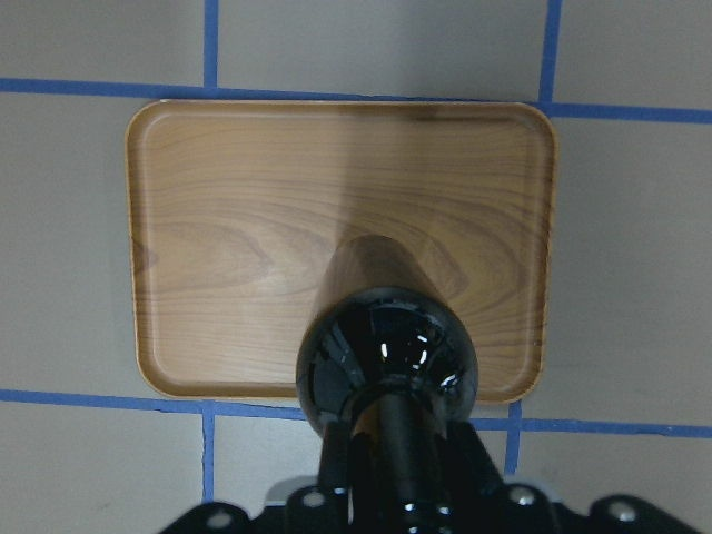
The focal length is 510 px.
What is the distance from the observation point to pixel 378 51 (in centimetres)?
36.7

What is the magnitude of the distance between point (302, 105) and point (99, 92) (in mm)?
148

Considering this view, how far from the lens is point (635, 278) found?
1.281 feet

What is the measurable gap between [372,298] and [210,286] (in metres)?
0.227

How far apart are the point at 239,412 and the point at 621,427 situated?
30.4 cm

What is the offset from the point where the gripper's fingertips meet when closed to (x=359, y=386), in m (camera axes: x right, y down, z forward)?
(-0.012, -0.017, 0.018)

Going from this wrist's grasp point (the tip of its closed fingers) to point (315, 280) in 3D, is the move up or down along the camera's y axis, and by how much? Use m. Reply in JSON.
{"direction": "up", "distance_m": 0.047}

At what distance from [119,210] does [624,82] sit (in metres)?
0.381

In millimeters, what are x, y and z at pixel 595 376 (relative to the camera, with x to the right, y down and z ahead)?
(184, 87, 403)

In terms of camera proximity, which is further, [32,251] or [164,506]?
[164,506]

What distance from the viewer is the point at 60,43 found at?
36.8 cm

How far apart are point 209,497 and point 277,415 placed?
0.093 meters

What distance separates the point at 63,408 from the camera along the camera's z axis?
0.412 metres

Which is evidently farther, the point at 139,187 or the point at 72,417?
the point at 72,417

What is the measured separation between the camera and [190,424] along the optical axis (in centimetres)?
41.2

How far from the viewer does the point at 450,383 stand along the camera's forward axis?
18.6 centimetres

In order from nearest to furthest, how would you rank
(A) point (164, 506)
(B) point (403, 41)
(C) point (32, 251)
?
(B) point (403, 41)
(C) point (32, 251)
(A) point (164, 506)

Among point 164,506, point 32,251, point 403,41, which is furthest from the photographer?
point 164,506

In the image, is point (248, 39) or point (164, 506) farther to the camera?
point (164, 506)

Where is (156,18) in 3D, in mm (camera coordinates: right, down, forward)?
(-145, -176, 364)

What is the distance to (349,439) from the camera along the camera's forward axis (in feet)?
0.496

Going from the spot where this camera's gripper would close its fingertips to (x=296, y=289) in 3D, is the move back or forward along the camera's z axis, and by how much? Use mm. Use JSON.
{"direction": "forward", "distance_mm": 232}

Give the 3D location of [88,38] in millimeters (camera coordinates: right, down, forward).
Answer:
(-195, -163, 367)

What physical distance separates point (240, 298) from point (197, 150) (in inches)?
4.50

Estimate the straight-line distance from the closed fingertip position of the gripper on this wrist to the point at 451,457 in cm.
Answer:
2.3

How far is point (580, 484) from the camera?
1.369 feet

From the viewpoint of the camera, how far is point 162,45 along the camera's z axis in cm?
36.7
